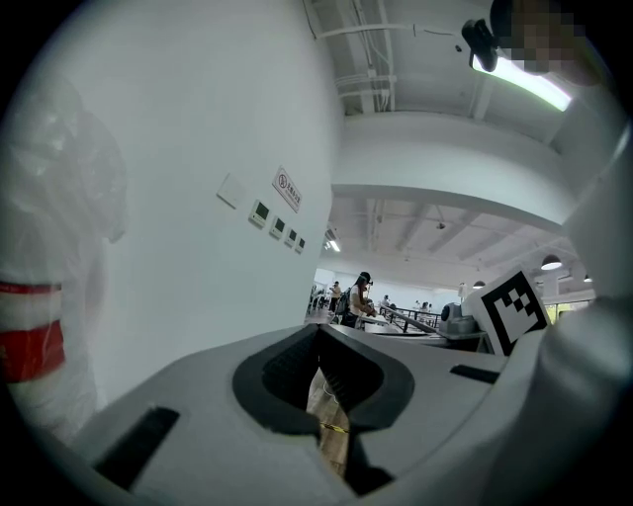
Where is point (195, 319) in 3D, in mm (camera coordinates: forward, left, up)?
(354, 365, -204)

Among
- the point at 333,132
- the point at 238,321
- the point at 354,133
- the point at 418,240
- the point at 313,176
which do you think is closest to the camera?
the point at 238,321

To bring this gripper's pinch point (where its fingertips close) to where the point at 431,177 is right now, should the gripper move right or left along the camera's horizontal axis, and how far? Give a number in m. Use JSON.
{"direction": "right", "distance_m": 1.002}

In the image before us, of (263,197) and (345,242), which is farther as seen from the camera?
(345,242)

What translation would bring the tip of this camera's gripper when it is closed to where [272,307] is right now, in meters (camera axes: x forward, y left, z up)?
(0.624, 0.237, -0.237)

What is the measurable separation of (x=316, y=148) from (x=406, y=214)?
301.5cm

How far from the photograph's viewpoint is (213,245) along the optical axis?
40.2 cm

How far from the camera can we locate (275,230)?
26.87 inches

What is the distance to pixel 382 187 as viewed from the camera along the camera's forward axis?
119.6cm

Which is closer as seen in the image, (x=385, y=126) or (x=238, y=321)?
(x=238, y=321)

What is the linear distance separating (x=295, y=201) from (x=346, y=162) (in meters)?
0.93

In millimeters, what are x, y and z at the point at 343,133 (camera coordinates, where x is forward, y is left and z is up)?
(1484, -323, 1413)

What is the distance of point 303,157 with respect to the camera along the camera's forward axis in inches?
31.41

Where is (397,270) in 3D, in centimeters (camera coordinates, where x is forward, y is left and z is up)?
(413.8, -241.7, -54.0)

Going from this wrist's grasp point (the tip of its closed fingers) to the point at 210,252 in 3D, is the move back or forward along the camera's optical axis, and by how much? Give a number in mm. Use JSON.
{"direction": "forward", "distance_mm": 286}

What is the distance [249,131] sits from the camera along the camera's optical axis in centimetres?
42.7

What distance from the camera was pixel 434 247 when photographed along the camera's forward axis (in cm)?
345.3

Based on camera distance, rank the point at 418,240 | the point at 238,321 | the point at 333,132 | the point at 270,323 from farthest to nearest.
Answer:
1. the point at 418,240
2. the point at 333,132
3. the point at 270,323
4. the point at 238,321

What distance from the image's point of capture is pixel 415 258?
13.226 ft

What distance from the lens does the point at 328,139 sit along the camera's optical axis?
110.9 centimetres

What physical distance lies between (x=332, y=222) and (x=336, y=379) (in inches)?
163.42

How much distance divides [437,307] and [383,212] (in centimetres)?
351.8

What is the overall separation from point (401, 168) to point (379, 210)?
2260mm

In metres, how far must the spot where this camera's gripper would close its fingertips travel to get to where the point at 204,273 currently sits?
0.44

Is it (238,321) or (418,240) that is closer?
(238,321)

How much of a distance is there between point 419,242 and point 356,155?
3.50 meters

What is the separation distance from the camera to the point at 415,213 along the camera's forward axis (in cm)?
299.9
